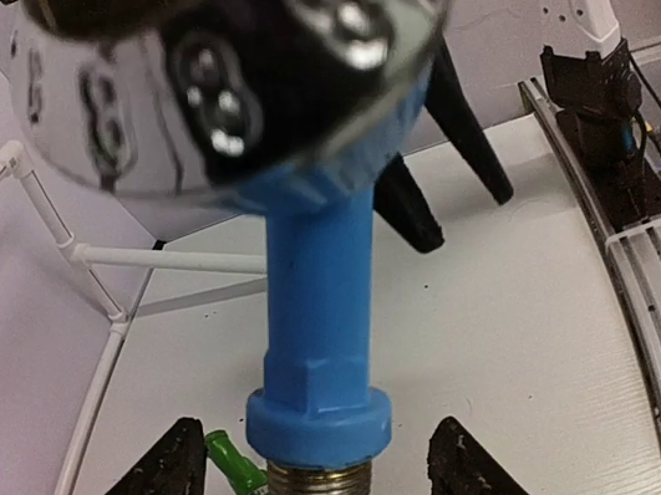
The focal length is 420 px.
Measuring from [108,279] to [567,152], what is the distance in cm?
72.6

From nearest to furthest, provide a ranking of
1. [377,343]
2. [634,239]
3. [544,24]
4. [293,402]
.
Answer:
[293,402] → [544,24] → [634,239] → [377,343]

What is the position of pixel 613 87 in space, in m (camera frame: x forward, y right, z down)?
(0.299, 0.252, -0.137)

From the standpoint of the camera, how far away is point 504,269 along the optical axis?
40.1 centimetres

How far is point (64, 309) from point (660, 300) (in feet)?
2.62

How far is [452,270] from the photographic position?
17.04 inches

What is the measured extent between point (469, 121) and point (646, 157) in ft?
1.39

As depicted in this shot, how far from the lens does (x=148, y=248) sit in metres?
0.84

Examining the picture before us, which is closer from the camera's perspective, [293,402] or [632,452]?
[293,402]

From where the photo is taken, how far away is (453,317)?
0.40 metres

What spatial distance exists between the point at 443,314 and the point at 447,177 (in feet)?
0.66

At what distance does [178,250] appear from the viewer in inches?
29.97

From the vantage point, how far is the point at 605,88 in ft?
0.98

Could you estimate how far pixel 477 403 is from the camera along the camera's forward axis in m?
0.33

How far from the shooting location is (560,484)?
0.823 ft

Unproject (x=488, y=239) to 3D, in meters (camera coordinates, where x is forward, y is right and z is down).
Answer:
(0.435, 0.170, -0.007)

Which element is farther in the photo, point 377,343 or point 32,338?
point 32,338

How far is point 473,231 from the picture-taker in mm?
452

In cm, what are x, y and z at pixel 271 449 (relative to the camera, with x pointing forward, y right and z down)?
(7.9, -1.2, 4.1)

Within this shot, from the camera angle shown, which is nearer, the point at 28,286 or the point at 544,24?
the point at 544,24

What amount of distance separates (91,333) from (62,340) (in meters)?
0.06

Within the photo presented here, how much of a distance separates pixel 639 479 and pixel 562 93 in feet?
1.10

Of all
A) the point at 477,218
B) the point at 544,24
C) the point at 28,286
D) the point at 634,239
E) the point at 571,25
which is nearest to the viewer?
the point at 571,25
